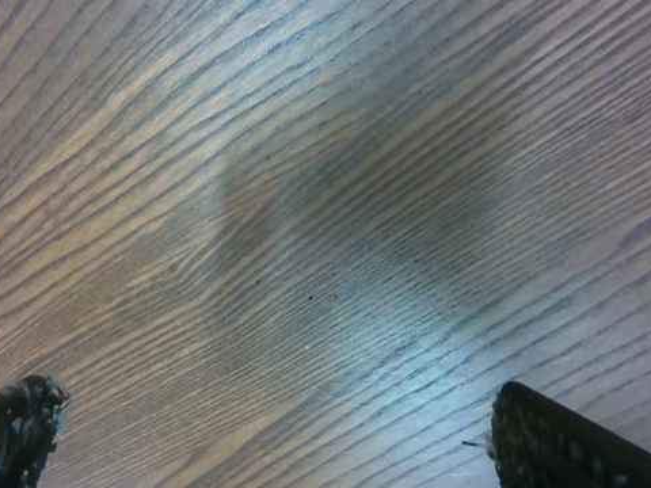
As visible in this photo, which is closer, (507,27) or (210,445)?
(507,27)

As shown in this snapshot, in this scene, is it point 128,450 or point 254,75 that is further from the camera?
point 128,450

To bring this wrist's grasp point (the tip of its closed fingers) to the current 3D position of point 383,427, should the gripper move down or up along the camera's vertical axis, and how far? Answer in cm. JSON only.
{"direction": "down", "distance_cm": 5.7}

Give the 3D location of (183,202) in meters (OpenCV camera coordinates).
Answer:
(-0.063, -0.018, 0.191)

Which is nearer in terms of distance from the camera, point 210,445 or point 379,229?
point 379,229

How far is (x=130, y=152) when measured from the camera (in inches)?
7.25

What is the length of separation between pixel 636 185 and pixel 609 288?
0.04 m

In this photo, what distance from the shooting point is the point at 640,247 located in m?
0.19

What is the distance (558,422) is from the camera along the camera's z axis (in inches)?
3.10

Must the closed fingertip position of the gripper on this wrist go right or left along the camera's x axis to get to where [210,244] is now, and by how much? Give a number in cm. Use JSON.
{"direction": "left", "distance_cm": 4.3}

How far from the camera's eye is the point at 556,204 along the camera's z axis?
183 mm

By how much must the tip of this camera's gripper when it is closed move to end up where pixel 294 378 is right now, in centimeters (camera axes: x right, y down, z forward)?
(-0.6, 3.2, 12.2)

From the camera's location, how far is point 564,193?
0.597ft

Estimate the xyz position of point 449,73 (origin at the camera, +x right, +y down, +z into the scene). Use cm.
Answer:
(4.6, -6.4, 16.9)

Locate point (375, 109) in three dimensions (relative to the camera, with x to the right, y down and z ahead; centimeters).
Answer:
(1.9, -5.3, 17.5)

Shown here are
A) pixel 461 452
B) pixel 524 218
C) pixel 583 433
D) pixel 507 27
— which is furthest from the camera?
pixel 461 452

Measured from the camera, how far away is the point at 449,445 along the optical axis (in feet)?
0.74

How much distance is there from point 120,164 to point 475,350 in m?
0.18

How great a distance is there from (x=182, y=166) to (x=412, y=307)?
11.9cm

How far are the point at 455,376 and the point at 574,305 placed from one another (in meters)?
0.06

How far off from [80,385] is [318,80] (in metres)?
0.20

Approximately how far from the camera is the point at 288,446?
23.1 centimetres

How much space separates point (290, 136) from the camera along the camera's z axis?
0.18 meters

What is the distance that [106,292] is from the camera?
207 millimetres

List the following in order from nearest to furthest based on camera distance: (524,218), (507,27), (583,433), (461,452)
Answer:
1. (583,433)
2. (507,27)
3. (524,218)
4. (461,452)

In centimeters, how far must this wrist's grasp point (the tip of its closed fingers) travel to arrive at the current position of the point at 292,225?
10.6

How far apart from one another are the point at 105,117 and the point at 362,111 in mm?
109
